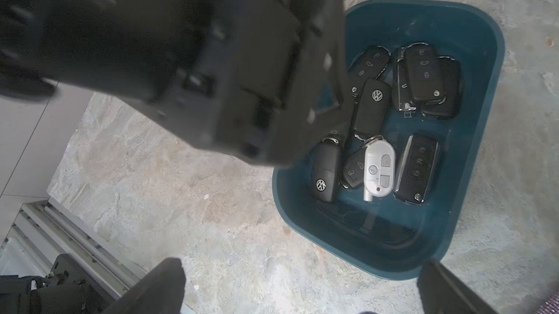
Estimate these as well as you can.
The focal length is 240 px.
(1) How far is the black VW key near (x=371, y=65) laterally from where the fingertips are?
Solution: Right 3.4 inches.
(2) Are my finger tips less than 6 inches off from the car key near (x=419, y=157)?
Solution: No.
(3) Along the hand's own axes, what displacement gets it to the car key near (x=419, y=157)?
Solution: Right 4.8 inches / down 2.1 inches / forward 6.0 inches.
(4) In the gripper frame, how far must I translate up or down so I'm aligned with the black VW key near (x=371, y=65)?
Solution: Up 0.6 inches.
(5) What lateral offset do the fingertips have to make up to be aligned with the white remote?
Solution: Right 3.3 inches.
